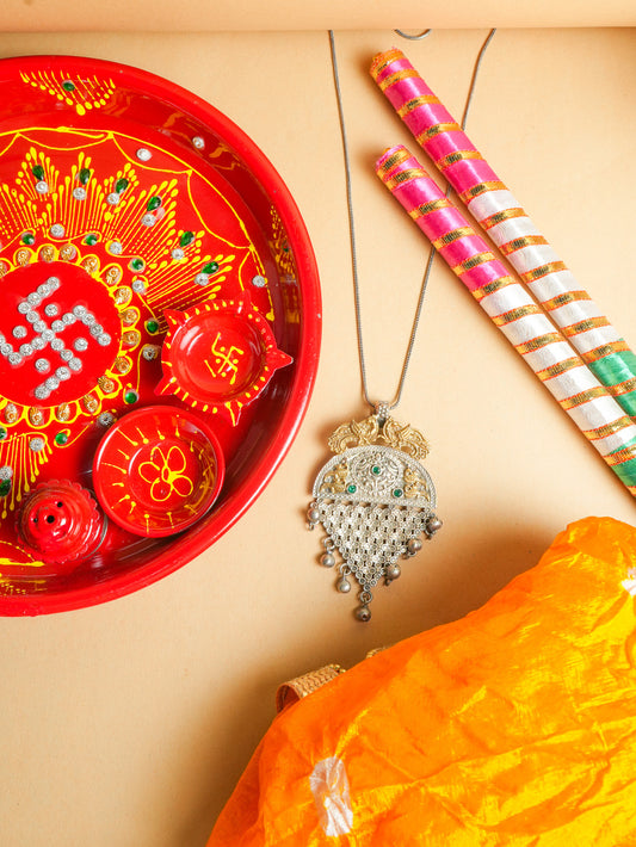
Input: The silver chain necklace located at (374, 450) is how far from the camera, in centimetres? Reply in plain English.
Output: The silver chain necklace located at (374, 450) has a depth from the camera of 45 cm.
